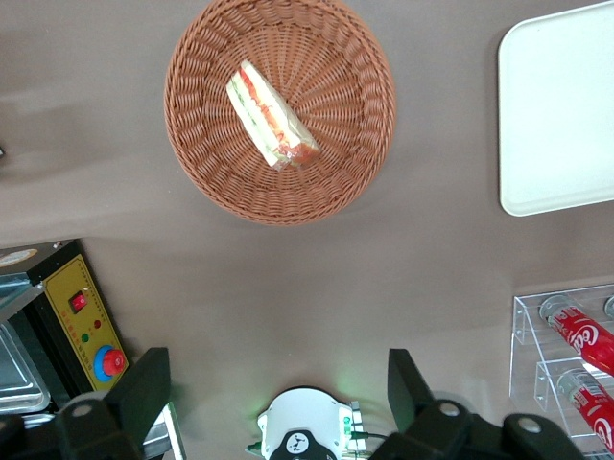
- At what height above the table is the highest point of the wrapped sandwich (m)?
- approx. 0.131 m
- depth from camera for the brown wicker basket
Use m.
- approx. 0.483 m
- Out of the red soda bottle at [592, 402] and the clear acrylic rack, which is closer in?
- the red soda bottle
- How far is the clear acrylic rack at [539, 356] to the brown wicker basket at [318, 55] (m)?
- approx. 0.641 m
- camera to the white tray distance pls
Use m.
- approx. 0.492 m
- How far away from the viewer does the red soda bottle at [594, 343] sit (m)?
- approx. 0.522 m
